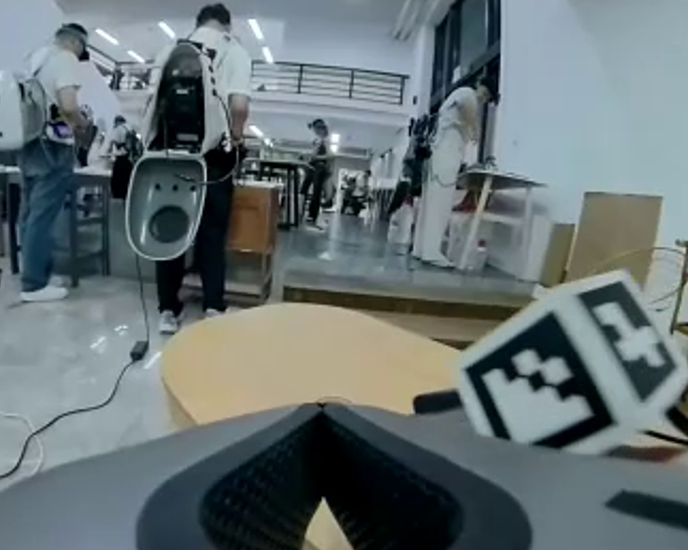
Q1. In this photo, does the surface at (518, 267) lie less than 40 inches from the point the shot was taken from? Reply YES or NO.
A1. NO

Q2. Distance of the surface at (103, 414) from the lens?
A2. It's about 84.3 centimetres away.

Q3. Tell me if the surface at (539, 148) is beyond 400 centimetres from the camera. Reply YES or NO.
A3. NO

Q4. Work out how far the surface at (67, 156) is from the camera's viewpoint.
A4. 141.6 centimetres or so.

